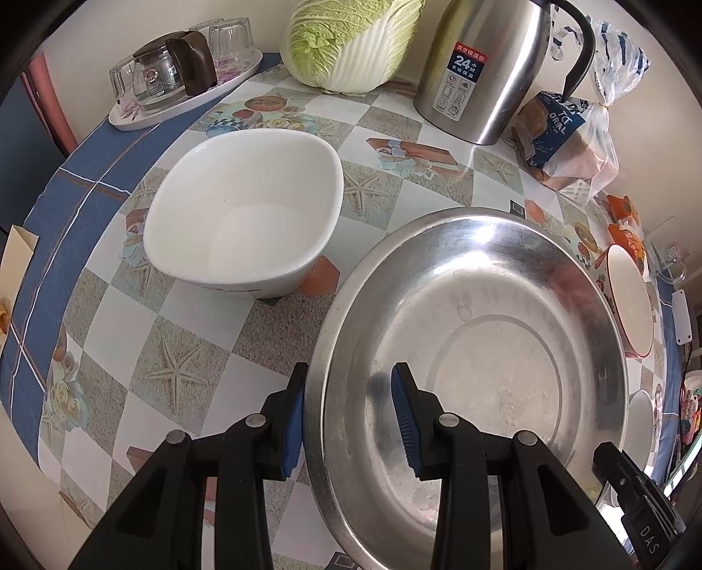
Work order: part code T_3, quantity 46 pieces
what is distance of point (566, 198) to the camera About 0.262 m
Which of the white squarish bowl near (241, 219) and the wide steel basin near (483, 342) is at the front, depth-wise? The wide steel basin
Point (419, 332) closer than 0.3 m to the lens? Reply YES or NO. YES
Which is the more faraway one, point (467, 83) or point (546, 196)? Point (546, 196)
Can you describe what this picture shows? A black two-fingered gripper reaches over a table with a patterned checkered cloth, where a large shiny basin, a white bowl, a cabbage, a jug and other kitchen items are set out.
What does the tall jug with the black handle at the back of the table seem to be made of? Its body looks like brushed metal, probably stainless steel.
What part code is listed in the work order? The part code listed is T_3.
